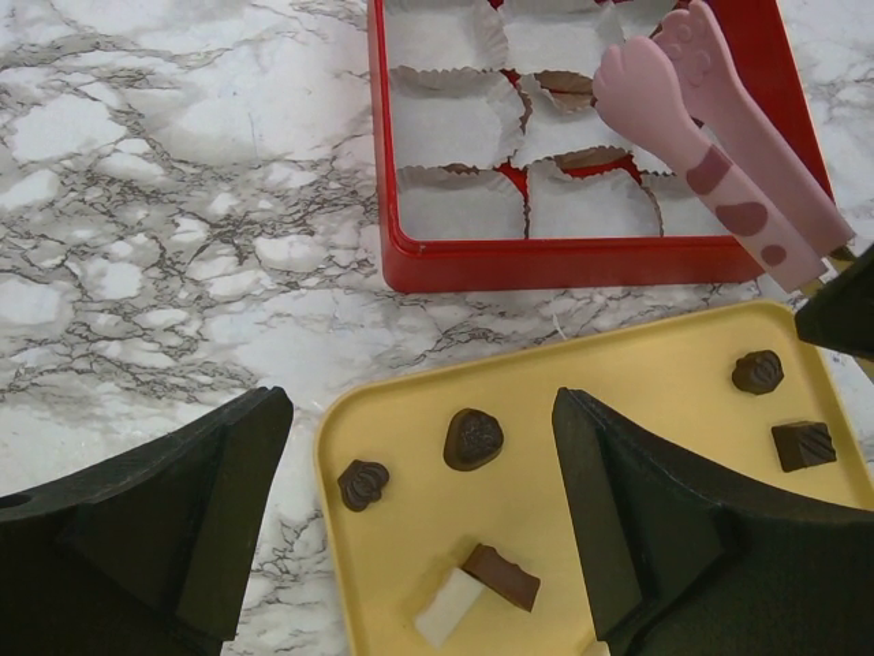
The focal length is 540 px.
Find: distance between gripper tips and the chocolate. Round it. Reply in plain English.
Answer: That's about 13 cm.
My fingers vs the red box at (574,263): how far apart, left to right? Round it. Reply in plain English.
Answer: Around 8 cm to the right.
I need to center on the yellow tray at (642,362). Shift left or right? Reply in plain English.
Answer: From what I can see, right.
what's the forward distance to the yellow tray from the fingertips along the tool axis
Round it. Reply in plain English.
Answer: Around 11 cm to go.
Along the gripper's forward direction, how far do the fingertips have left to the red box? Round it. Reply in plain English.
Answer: Still 13 cm.
